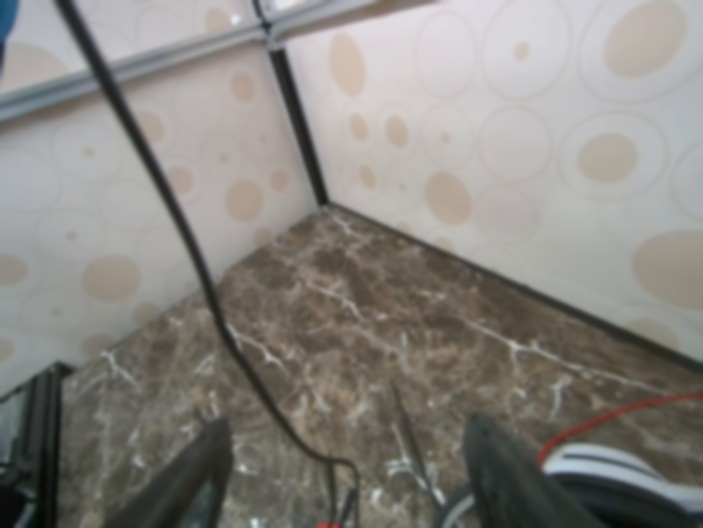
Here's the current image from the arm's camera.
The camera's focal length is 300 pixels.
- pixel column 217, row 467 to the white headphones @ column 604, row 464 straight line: 309 mm
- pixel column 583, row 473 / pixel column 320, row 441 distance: 287 mm
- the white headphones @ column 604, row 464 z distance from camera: 244 mm
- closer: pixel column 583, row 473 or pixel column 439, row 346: Pixel column 583, row 473
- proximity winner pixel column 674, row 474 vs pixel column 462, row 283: Pixel column 674, row 474
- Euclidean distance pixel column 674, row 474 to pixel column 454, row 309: 281 mm
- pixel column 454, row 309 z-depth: 502 mm
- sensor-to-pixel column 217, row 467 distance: 84 mm
